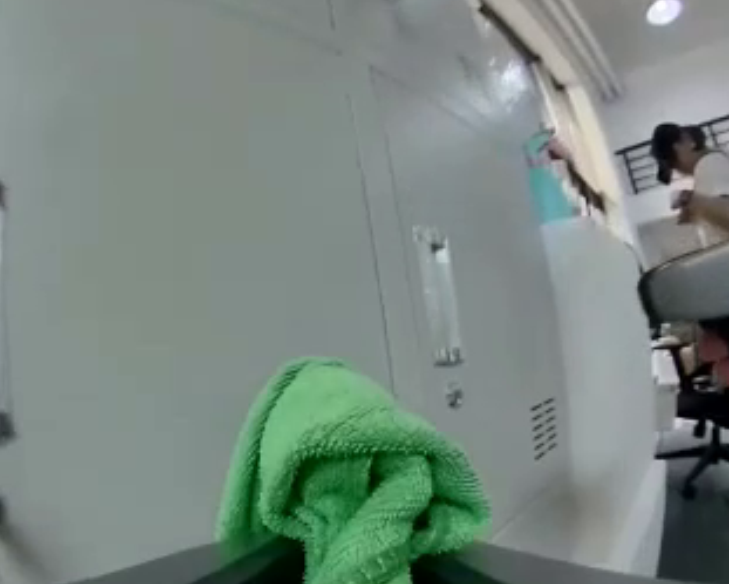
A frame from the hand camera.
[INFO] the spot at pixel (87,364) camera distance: 12.0 cm.
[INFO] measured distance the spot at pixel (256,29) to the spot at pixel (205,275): 18.8 cm.
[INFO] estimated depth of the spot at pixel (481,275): 33.5 cm.
